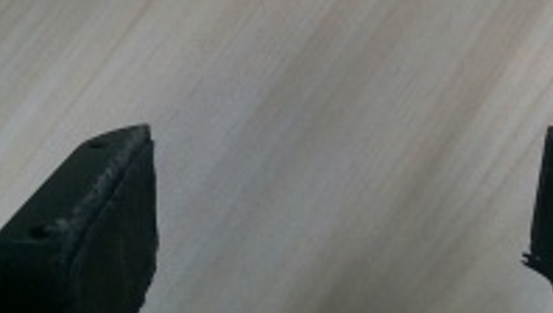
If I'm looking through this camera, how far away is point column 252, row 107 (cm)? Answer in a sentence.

Measured from the camera, point column 252, row 107 is 16.1 centimetres away.

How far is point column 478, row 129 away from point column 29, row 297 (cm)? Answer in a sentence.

The straight-line distance between point column 478, row 129 and point column 29, row 297 is 11.5 centimetres.

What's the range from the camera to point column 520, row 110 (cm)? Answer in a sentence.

Point column 520, row 110 lies at roughly 15.1 centimetres from the camera.

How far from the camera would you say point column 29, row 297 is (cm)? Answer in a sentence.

Measured from the camera, point column 29, row 297 is 7.0 centimetres away.

